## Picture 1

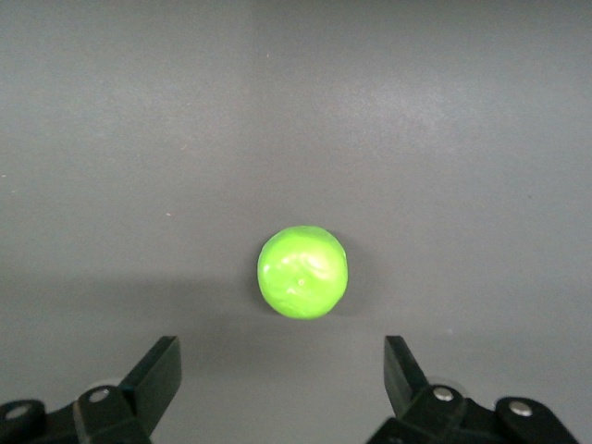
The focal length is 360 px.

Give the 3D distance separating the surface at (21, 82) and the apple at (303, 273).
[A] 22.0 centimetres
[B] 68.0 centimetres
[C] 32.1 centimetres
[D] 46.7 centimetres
C
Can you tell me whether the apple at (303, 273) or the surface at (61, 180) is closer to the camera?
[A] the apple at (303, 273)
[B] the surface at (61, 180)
A
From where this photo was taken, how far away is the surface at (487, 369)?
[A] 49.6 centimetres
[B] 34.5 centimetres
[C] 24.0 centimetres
B
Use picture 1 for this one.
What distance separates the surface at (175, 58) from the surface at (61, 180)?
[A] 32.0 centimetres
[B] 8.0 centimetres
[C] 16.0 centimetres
C
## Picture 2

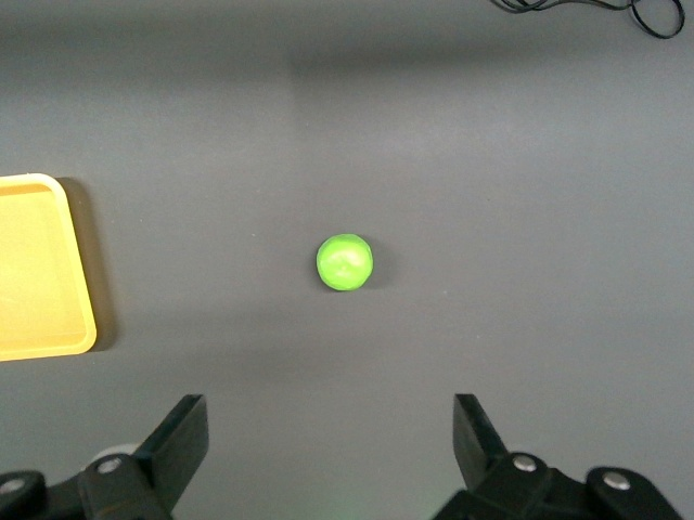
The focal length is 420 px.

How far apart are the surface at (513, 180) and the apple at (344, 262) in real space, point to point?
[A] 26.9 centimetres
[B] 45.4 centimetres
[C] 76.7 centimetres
A
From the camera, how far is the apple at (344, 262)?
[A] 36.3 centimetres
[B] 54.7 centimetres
B
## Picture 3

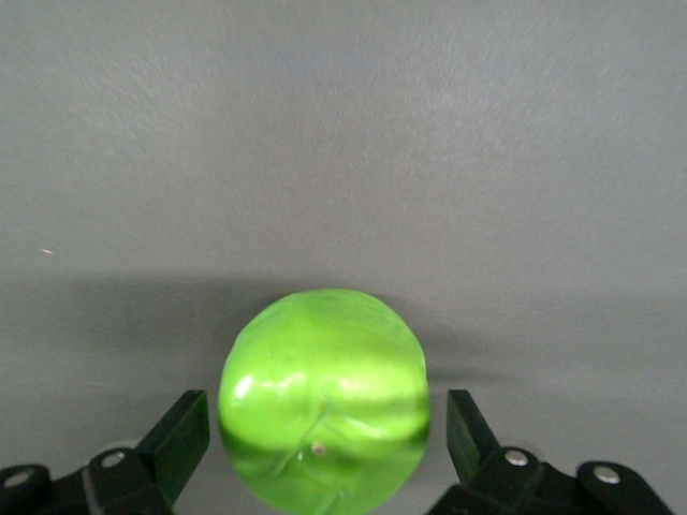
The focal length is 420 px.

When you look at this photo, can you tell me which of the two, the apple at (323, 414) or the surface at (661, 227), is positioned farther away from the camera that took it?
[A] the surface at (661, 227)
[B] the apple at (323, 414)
A
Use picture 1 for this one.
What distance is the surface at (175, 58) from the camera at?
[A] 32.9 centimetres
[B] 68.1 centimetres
A
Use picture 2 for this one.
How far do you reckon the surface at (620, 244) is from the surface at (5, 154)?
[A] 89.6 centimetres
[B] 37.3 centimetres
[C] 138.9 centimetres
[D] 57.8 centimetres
A
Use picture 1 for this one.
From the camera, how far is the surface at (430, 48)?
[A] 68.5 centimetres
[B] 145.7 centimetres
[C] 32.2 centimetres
C
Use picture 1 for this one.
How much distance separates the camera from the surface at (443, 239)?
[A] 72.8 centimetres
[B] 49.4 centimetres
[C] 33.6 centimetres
C
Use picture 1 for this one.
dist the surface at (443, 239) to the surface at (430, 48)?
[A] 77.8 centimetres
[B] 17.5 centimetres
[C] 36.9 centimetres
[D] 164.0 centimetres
B
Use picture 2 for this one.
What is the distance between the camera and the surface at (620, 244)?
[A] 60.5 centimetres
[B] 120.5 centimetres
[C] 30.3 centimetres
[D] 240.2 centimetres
A
